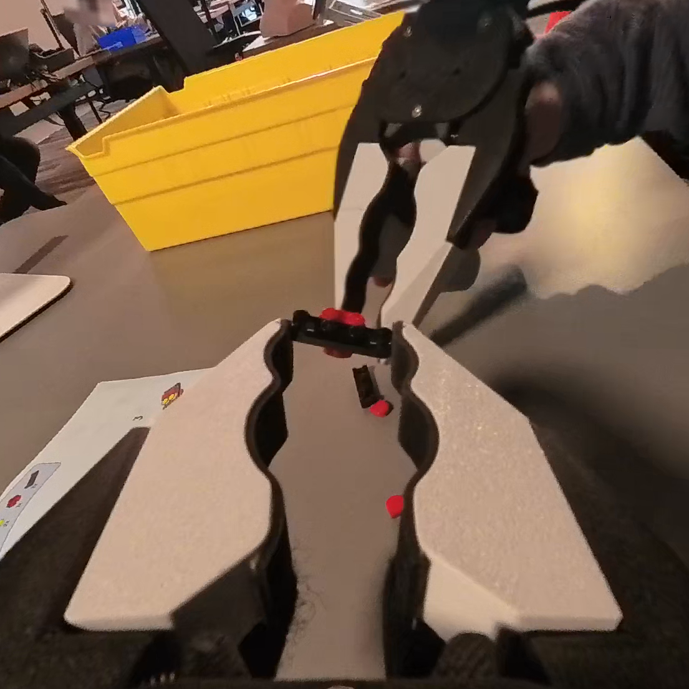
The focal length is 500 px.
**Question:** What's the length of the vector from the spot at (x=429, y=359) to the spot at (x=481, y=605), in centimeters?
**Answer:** 6.0 cm

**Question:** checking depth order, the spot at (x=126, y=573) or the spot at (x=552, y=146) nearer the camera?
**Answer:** the spot at (x=126, y=573)

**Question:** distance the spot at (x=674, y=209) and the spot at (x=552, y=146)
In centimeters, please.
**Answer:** 10.1 cm

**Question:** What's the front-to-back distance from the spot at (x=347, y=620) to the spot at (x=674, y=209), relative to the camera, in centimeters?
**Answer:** 14.3 cm

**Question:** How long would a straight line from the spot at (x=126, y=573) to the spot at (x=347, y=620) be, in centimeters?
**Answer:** 11.8 cm

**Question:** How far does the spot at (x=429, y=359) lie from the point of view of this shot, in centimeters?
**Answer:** 11.5 cm

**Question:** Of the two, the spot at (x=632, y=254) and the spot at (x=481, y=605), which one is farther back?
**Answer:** the spot at (x=632, y=254)

